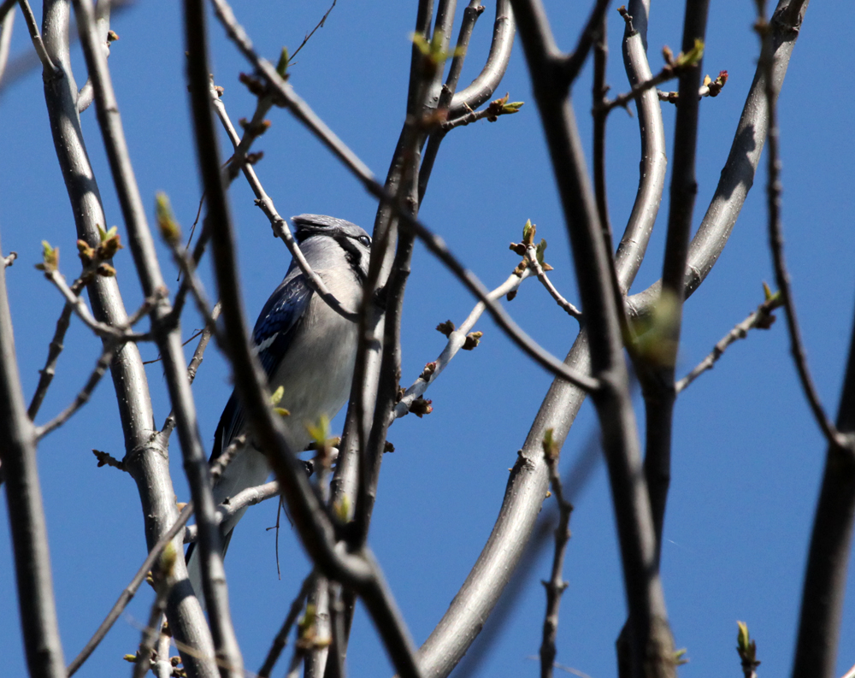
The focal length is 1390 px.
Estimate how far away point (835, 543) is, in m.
0.703
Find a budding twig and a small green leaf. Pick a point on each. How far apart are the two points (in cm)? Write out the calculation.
Budding twig: pixel (734, 336), depth ≈ 77.1 cm
Small green leaf: pixel (167, 220), depth ≈ 70.3 cm
Gap across the image ≈ 30.8 cm
Depth gap = 77.1 - 70.3 = 6.8 cm
Distance = √(gap across the image² + depth gap²) = √(30.8² + 6.8²) = 31.5 cm
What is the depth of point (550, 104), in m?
0.702
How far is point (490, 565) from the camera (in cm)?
104.9
